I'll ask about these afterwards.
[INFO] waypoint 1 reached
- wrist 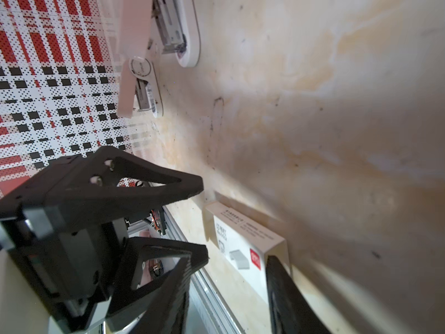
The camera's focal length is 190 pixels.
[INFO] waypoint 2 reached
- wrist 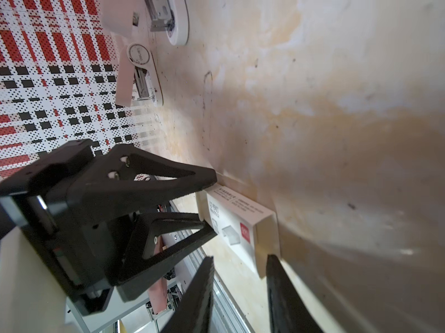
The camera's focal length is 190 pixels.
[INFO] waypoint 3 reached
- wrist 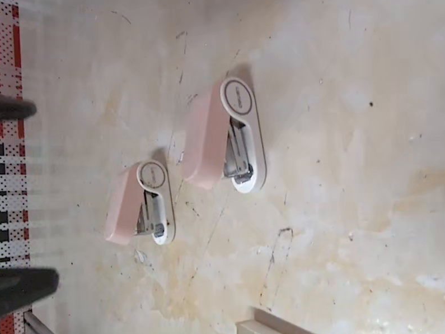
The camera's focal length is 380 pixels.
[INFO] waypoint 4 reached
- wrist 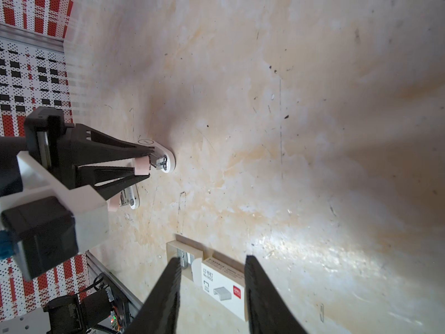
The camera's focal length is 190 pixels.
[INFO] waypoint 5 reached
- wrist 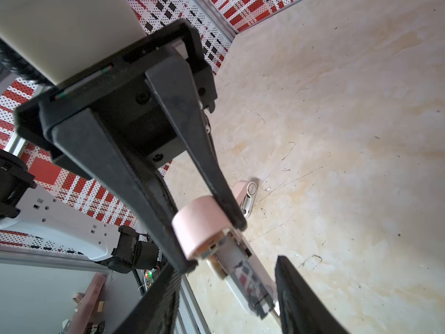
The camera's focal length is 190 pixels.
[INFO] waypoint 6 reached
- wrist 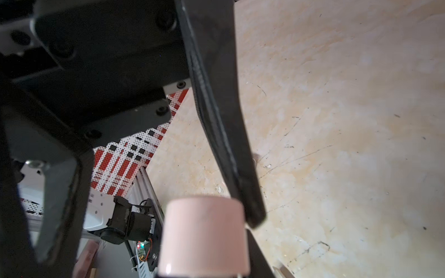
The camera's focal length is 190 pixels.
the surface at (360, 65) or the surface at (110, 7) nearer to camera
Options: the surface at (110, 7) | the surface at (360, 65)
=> the surface at (110, 7)
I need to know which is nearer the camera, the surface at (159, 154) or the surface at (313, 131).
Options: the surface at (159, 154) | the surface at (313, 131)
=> the surface at (313, 131)
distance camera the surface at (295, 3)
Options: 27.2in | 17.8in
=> 17.8in
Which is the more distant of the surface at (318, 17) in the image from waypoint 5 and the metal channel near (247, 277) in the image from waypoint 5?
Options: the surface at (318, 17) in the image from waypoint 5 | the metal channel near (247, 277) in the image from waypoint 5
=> the surface at (318, 17) in the image from waypoint 5
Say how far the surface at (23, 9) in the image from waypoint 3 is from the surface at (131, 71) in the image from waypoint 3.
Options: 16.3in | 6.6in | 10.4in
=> 16.3in
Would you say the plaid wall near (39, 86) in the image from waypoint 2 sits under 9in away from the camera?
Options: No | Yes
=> No
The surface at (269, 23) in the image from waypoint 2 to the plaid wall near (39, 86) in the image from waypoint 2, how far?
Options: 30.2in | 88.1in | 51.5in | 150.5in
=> 30.2in
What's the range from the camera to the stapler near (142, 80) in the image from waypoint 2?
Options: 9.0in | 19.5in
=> 9.0in
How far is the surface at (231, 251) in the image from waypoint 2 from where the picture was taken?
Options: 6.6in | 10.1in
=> 6.6in
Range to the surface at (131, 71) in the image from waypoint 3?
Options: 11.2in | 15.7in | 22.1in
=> 15.7in
